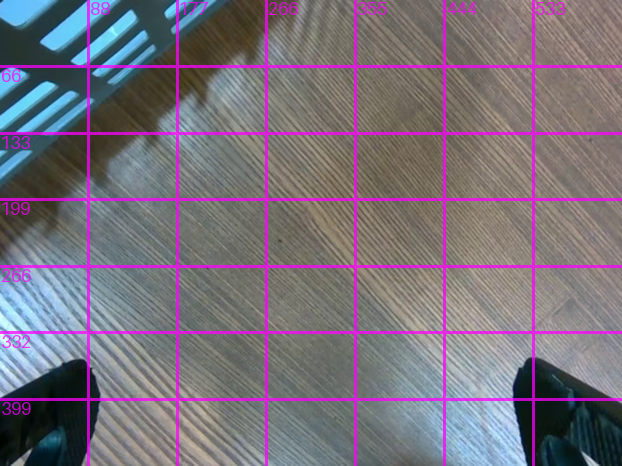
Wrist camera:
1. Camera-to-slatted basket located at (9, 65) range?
Roughly 0.125 metres
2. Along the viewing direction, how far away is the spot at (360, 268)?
Roughly 0.262 metres
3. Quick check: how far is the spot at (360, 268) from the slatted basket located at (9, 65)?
Roughly 0.197 metres
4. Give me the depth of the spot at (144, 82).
Roughly 0.238 metres
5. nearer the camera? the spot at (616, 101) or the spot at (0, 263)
The spot at (0, 263)
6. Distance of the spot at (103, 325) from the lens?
Roughly 0.246 metres
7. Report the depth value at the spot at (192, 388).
Roughly 0.256 metres
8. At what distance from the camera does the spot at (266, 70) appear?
Roughly 0.246 metres
